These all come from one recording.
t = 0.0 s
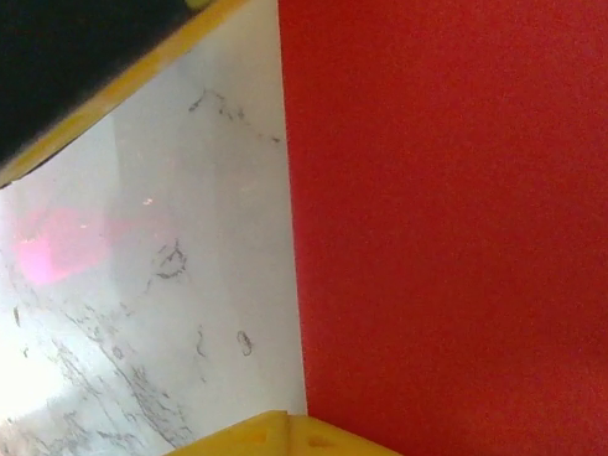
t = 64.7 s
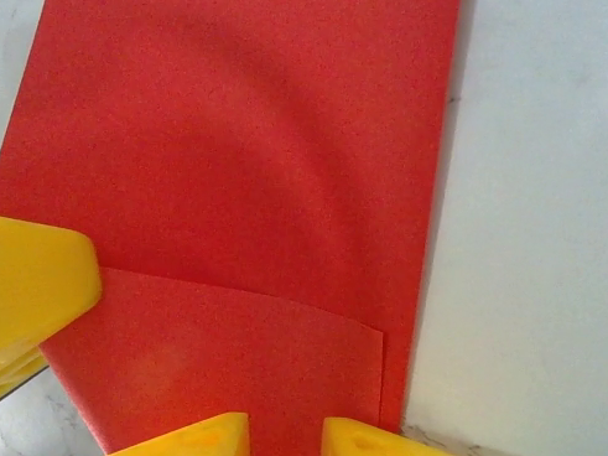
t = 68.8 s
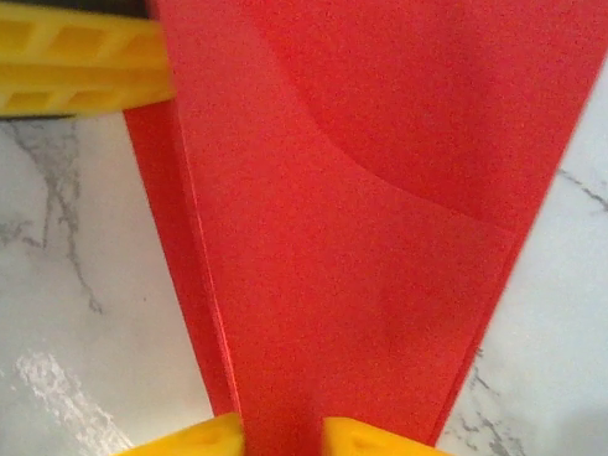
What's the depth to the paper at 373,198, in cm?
roughly 10 centimetres
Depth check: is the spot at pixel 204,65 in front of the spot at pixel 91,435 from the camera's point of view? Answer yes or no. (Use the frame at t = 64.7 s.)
yes
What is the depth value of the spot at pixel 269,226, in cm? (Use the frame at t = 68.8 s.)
roughly 10 centimetres
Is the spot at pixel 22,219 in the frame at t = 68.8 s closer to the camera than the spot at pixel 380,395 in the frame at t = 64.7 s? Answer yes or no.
no
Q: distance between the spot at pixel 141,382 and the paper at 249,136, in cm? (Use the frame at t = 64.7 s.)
roughly 6 centimetres
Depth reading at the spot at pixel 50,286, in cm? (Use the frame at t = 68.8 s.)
roughly 11 centimetres
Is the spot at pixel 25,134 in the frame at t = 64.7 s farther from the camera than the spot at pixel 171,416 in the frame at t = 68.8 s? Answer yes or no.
yes
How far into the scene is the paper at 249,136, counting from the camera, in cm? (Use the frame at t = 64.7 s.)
roughly 10 centimetres
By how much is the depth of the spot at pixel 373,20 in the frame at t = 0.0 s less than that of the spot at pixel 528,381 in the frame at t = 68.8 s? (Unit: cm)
3 centimetres
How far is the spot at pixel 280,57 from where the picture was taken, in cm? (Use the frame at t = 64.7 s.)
roughly 9 centimetres
